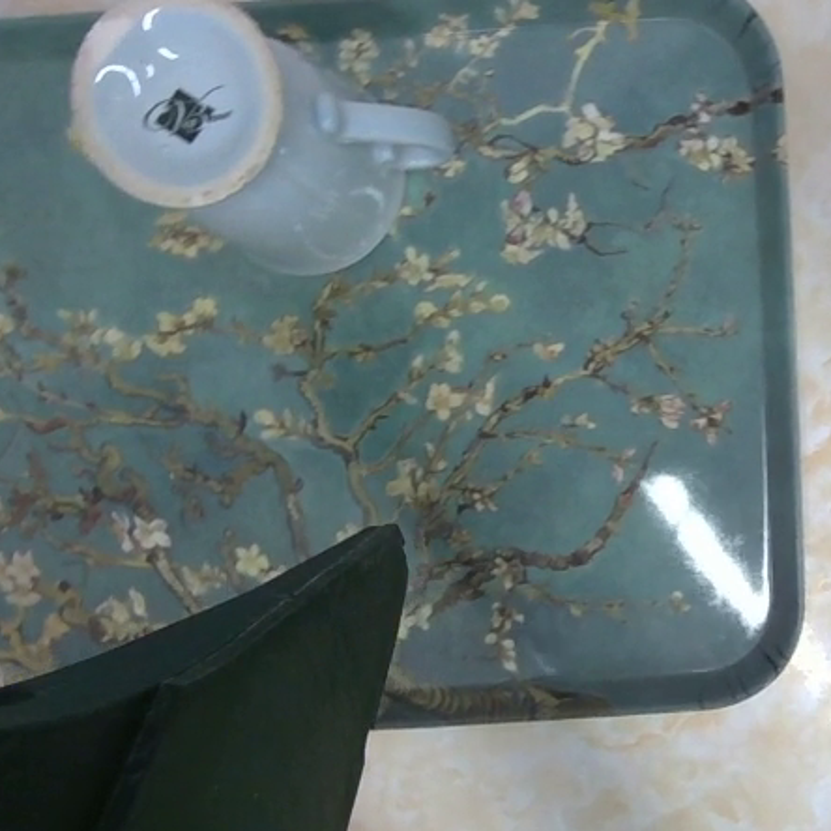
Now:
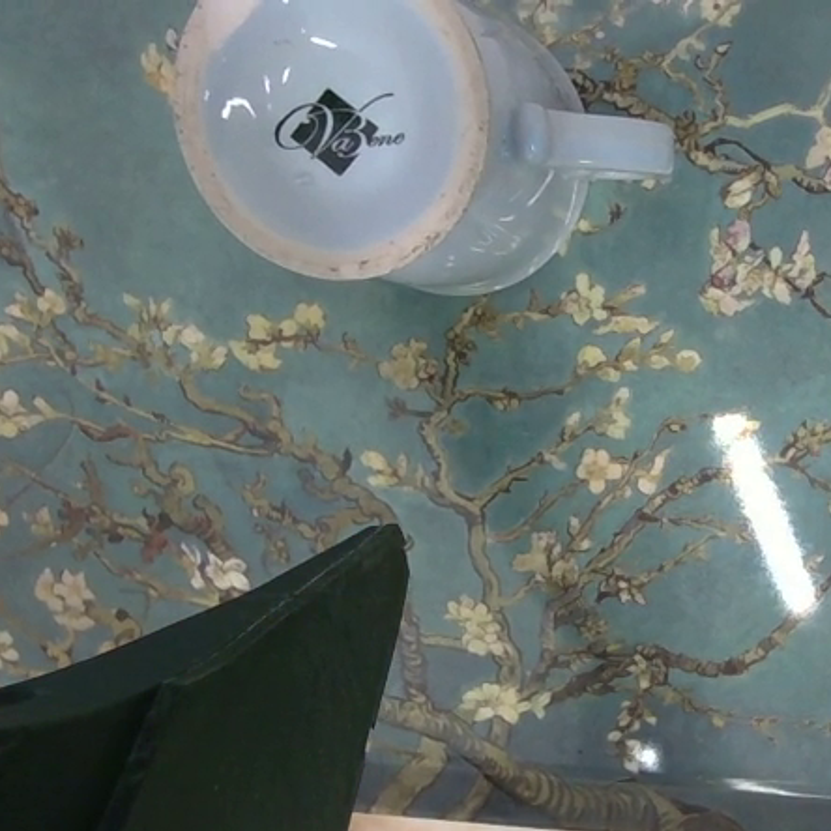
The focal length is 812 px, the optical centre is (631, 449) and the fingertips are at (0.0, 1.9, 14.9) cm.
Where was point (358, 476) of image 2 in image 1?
[253, 432]
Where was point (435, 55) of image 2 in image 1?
[243, 52]
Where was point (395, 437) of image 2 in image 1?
[280, 395]
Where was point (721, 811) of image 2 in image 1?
[590, 693]
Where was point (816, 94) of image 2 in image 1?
[562, 95]
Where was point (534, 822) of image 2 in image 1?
[428, 722]
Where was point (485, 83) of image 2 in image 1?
[279, 66]
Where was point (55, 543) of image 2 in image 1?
[6, 529]
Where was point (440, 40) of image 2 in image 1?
[244, 41]
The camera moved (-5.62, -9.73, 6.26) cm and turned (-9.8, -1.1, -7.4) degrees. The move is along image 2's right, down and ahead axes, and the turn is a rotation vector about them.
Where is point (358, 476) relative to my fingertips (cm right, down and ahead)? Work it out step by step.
In image 1: (253, 432)
Lens distortion: small
Corrected for the turn = (253, 432) rotated by (9.8, 1.1, 7.4) degrees = (278, 244)
Disparity in y = 244 - 476 = -232 px
Pixels from centre = 244 - 449 = -205 px
Depth = (focal length * move down - pixels from centre * move ahead) / disparity = (812 * (-9.73) - (-205) * 6.26) / (-232) = (-7900.76 - (-1283.3)) / (-232) = -6617.46 / (-232) = 28.5 cm
Right of the camera = (x - centre x) * depth / focal length = (358 - 631) * 28.5 / 812 = -9.6 cm
Down from the camera = (y - centre y) * depth / focal length = (476 - 449) * 28.5 / 812 = 0.9 cm
Offset = (right, down, depth) - fingertips = (-9.6, 0.9, 28.5) - (0.0, 1.9, 14.9) = (-9.6, -1.0, 13.6) cm
If I closed now, would that point be between the fingertips? no
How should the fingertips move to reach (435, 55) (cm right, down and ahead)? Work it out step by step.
In image 1: (243, 52)
Lens distortion: small
Corrected for the turn = (243, 52) rotated by (9.8, 1.1, 7.4) degrees = (289, -186)
Disparity in y = -186 - 55 = -241 px
Pixels from centre = -186 - 449 = -635 px
Depth = (focal length * move down - pixels from centre * move ahead) / disparity = (812 * (-9.73) - (-635) * 6.26) / (-241) = (-7900.76 - (-3975.1)) / (-241) = -3925.66 / (-241) = 16.3 cm
Right of the camera = (x - centre x) * depth / focal length = (435 - 631) * 16.3 / 812 = -3.9 cm
Down from the camera = (y - centre y) * depth / focal length = (55 - 449) * 16.3 / 812 = -7.9 cm
Offset = (right, down, depth) - fingertips = (-3.9, -7.9, 16.3) - (0.0, 1.9, 14.9) = (-3.9, -9.8, 1.4) cm
If I closed now, would that point be between the fingertips? no
